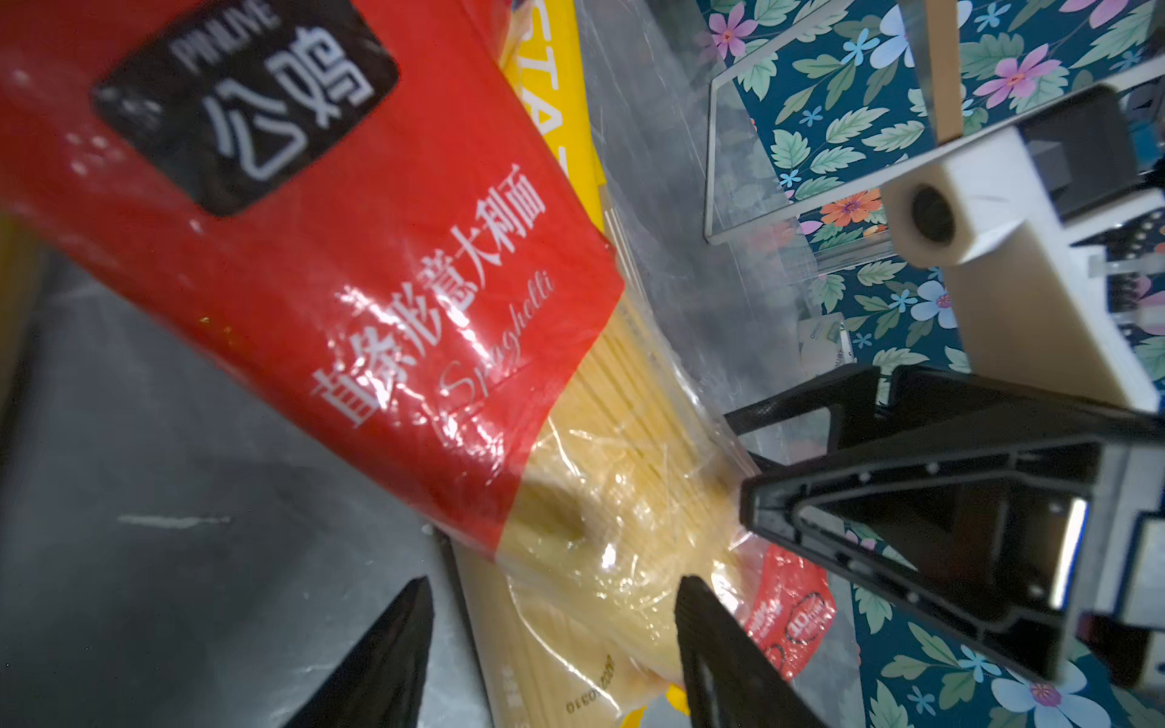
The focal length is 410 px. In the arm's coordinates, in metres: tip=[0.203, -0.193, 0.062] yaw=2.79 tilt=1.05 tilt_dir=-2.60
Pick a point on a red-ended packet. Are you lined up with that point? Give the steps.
Red-ended packet: pixel (289, 165)
Spot straight below the gripper: (426, 573)
Offset right in the picture ≈ -0.066 m
Offset up in the picture ≈ 0.069 m
Picture right, in the arm's axes = (cos(yaw), sin(yaw)) = (cos(2.79), sin(2.79)) = (-0.939, 0.344)
Picture up, in the arm's axes = (-sin(yaw), cos(yaw)) = (-0.344, -0.939)
Move = offset right × picture right + offset up × picture up = -0.066 × (-0.939, 0.344) + 0.069 × (-0.344, -0.939) = (0.038, -0.087) m
Goal = tip + move = (0.203, -0.193) + (0.038, -0.087) = (0.241, -0.280) m
Distance to move = √(0.038² + (-0.087)²) = 0.095 m
Lined up (within 0.02 m)? 0.095 ≥ 0.02, so no
